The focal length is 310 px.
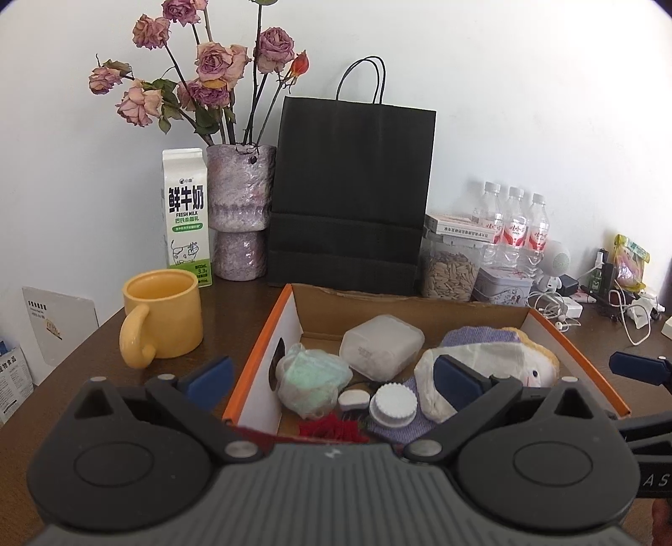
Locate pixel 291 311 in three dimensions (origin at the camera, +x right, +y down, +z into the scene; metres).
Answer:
(-0.048, 0.036, 0.358)

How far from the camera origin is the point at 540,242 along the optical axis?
56.8cm

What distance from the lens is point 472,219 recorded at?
59.1 cm

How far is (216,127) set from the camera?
1.478 ft

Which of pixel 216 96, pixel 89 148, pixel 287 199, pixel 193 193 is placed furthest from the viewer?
pixel 89 148

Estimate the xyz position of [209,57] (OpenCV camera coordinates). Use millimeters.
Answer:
(-168, -301, 320)

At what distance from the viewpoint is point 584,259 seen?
63.1 centimetres

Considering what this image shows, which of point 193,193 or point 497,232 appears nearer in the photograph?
point 193,193

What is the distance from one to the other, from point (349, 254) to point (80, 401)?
0.48 metres

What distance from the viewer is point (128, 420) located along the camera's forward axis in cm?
5.9

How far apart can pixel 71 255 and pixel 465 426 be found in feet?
3.20

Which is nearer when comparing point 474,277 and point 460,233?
point 460,233

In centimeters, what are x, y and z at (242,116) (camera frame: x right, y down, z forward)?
(-17.6, -31.4, 52.5)

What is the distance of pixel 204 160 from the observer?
471 millimetres

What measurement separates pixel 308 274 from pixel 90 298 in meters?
0.67

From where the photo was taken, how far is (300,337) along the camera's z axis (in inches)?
15.12

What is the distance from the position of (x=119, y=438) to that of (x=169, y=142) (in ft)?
2.22

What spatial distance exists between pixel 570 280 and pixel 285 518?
0.82m

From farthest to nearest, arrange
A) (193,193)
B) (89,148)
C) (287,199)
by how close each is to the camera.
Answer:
(89,148) > (287,199) > (193,193)

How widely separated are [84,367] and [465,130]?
29.32 inches

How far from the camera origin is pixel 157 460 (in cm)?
4.8

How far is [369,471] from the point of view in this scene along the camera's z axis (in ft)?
0.17

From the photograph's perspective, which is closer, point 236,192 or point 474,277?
point 236,192
